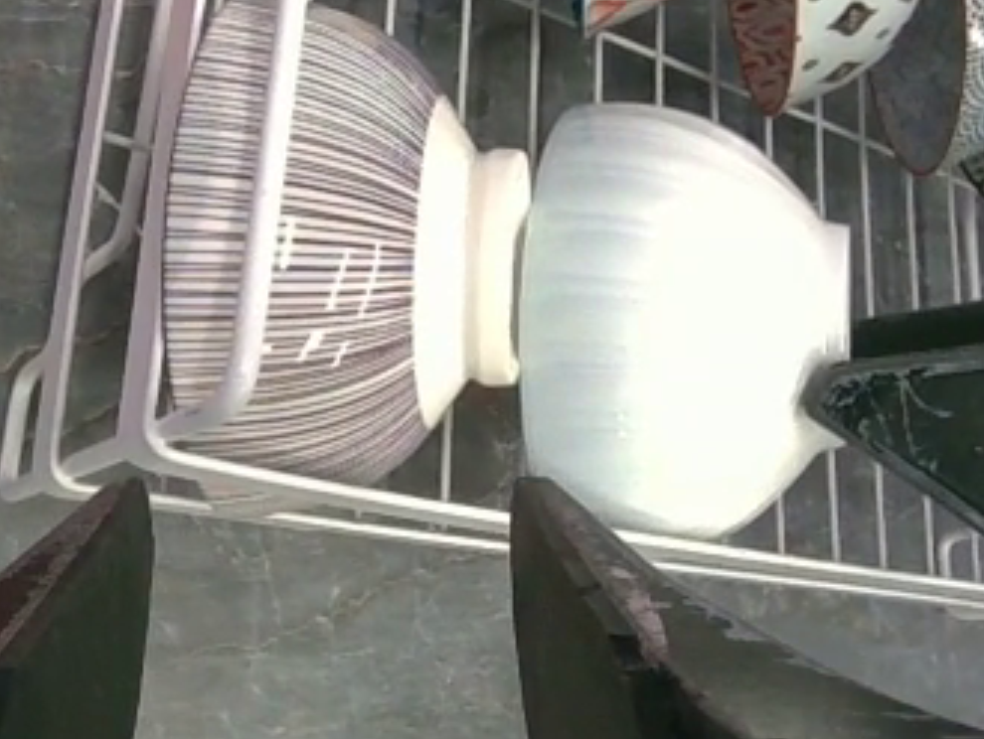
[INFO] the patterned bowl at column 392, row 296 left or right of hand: Right
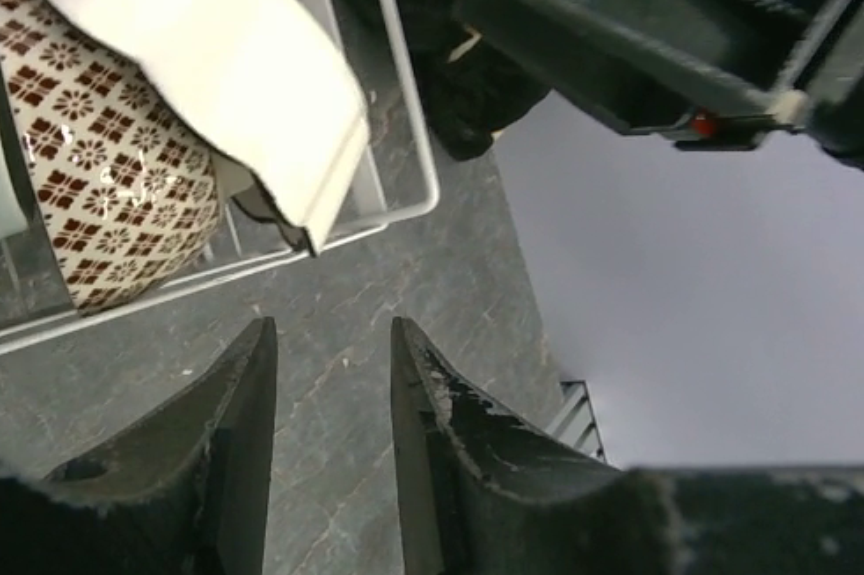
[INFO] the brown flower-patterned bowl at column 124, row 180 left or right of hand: Left
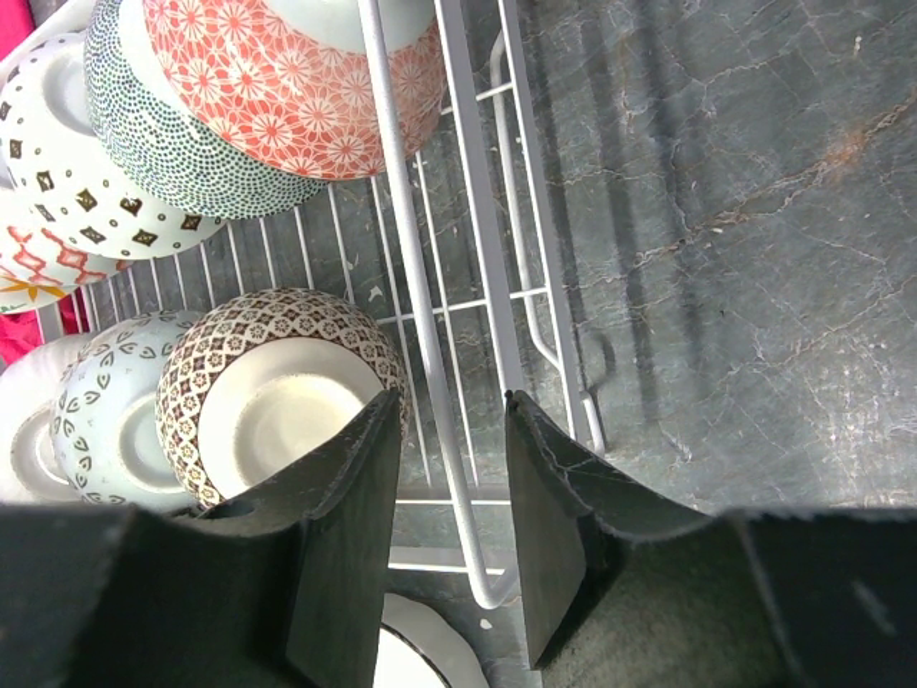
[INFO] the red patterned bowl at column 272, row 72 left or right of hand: Left
